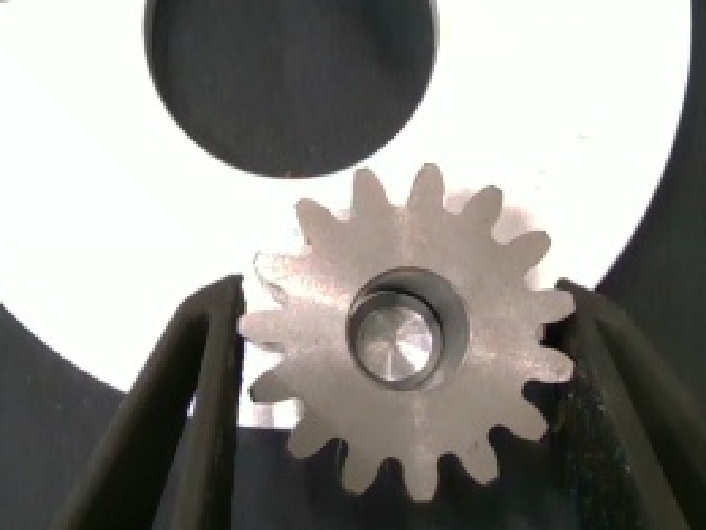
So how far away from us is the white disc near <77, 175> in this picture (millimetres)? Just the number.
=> 152
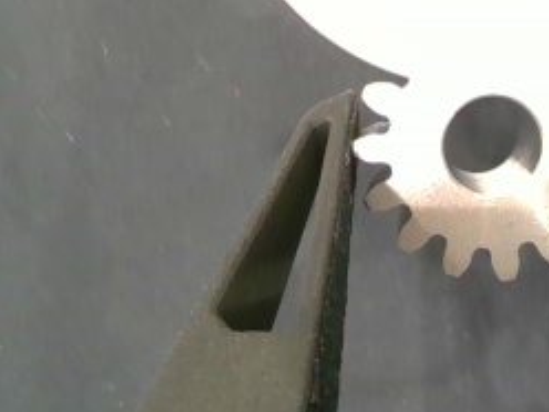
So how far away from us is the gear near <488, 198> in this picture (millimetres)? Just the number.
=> 105
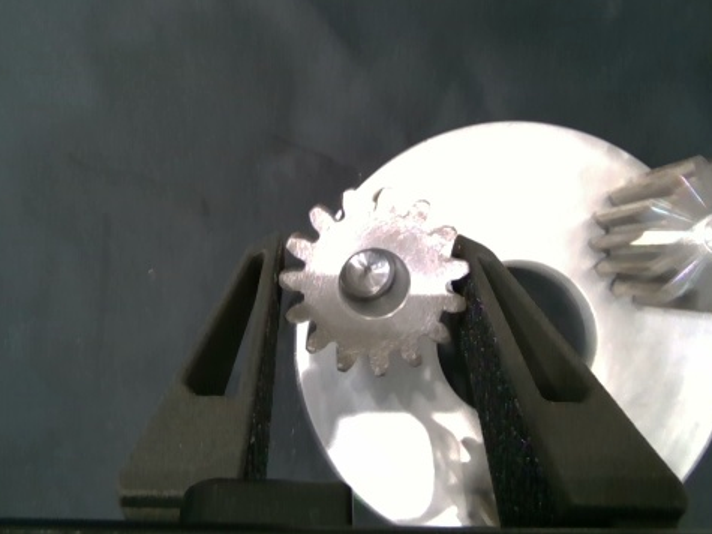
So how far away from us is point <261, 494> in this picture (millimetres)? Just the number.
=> 60
